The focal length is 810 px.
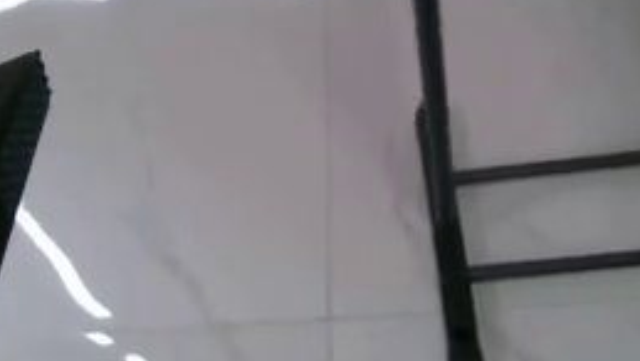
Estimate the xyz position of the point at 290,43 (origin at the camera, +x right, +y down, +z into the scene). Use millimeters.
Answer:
(-44, -202, 1168)

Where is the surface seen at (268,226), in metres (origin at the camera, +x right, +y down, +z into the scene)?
(-0.066, 0.057, 1.022)

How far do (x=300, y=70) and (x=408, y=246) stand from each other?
312mm

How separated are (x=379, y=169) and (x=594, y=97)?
30.0cm

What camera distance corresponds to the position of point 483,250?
3.204ft

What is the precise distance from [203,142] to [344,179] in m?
0.205

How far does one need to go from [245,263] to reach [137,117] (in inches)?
11.33

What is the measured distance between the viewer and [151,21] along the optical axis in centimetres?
120.9

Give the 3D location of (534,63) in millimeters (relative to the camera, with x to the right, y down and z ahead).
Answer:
(294, -161, 1099)

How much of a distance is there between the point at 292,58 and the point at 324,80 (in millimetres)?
63

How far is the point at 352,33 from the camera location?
1.162 metres

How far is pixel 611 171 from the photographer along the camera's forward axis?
3.290 feet

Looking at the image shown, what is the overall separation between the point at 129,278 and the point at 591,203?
57.4 cm

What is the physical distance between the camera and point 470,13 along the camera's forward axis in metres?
1.153

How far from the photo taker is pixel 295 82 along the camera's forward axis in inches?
44.46

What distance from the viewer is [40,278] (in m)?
1.026

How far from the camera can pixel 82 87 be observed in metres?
1.167

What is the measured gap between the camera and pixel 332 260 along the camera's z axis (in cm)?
98.5
